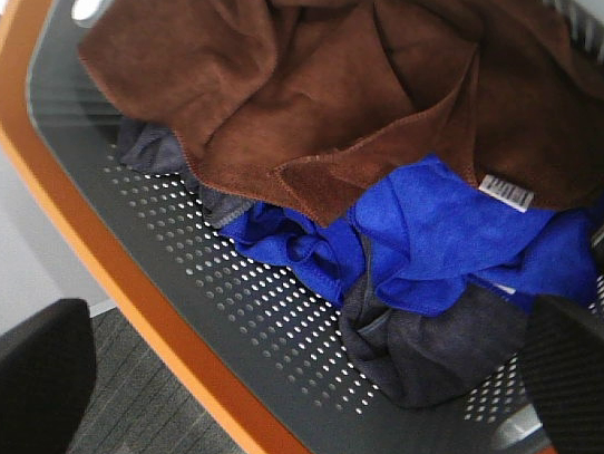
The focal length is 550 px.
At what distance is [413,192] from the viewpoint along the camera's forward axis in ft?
1.160

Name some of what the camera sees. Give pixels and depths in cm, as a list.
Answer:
- blue cloth (444, 227): 35.0 cm

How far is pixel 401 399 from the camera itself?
1.220ft

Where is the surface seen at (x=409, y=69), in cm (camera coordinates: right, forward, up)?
(6.5, 32.5, 9.4)

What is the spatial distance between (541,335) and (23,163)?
31.9cm

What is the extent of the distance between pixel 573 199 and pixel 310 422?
199 millimetres

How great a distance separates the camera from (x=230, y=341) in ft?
1.115

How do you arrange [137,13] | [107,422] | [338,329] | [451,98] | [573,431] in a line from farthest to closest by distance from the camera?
1. [107,422]
2. [338,329]
3. [137,13]
4. [451,98]
5. [573,431]

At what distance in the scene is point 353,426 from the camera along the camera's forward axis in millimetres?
344

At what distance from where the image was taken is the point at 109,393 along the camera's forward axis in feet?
5.476

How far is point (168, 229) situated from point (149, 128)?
8.0 centimetres

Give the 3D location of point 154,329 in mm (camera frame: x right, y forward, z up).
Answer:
(-82, 313, -57)

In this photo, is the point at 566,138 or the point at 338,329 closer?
the point at 566,138

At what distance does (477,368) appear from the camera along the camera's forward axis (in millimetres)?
357

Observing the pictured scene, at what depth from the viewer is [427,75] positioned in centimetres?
32.1

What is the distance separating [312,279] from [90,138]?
18.8 centimetres

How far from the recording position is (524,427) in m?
0.279

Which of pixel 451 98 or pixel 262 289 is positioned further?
pixel 262 289
